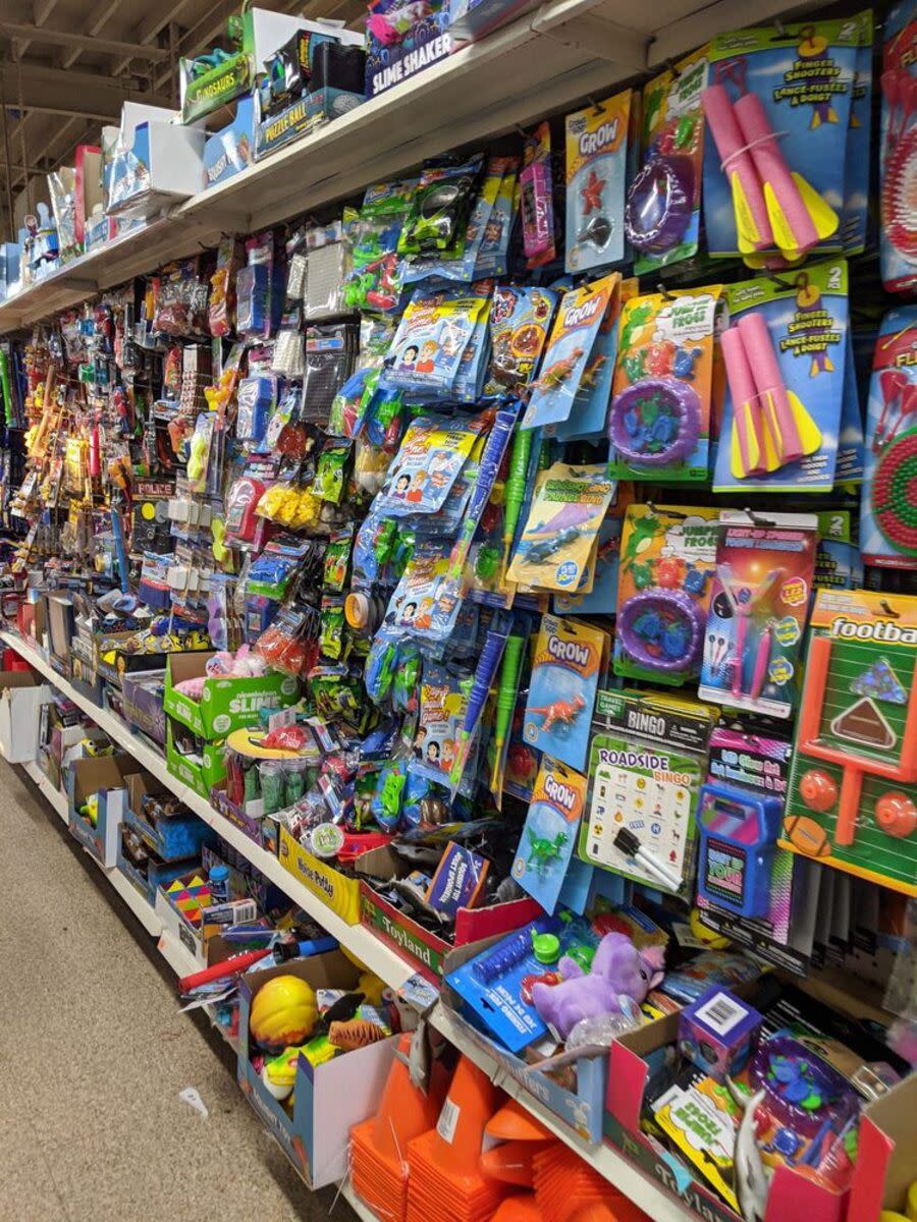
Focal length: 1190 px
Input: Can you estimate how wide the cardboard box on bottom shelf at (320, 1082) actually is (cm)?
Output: The estimated width of the cardboard box on bottom shelf at (320, 1082) is 20.9 cm.
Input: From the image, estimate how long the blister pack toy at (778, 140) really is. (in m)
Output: The true length of the blister pack toy at (778, 140), not its pixel size, is 0.251 m.
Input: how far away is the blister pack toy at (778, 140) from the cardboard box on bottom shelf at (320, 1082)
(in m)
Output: From the cardboard box on bottom shelf at (320, 1082) to the blister pack toy at (778, 140) it is 1.292 m.
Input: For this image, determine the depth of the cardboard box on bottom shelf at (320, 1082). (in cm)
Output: The cardboard box on bottom shelf at (320, 1082) has a depth from the camera of 160.7 cm.
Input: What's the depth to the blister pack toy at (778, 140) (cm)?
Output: The estimated depth of the blister pack toy at (778, 140) from the camera is 124.0 cm.
